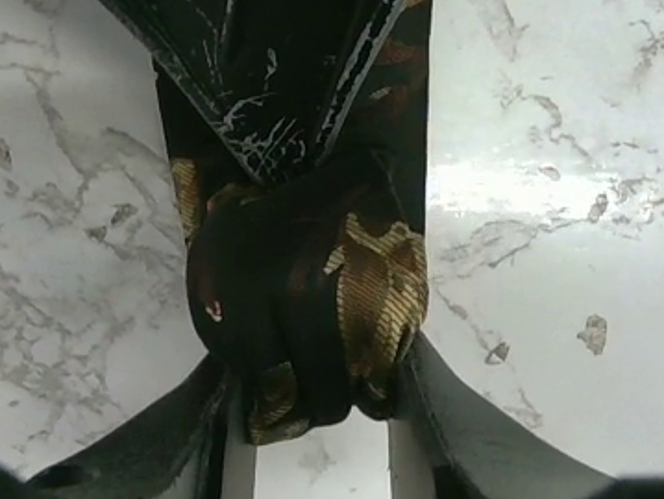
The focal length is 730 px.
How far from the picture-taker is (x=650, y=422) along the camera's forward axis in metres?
0.194

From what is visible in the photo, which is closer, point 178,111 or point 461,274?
point 178,111

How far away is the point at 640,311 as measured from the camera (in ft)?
0.602

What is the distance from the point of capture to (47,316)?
0.174 meters

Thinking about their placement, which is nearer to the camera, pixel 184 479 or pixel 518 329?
pixel 184 479

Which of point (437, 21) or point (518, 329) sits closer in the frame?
point (437, 21)

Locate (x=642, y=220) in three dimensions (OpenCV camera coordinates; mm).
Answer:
(75, -7, 175)

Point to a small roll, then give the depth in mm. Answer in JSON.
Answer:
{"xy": [307, 307], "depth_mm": 117}

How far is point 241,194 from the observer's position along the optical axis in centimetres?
14.4

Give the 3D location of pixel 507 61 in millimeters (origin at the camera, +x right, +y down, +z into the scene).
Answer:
(39, -42, 161)

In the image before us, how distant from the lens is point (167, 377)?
0.596 feet

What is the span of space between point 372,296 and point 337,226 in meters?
0.013

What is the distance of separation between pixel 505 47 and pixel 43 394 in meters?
0.139

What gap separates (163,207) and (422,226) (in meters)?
0.060

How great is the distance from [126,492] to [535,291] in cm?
13.4

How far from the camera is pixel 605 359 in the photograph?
187mm

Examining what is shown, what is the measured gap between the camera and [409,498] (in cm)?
9.8

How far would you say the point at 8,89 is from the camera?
15.7 centimetres
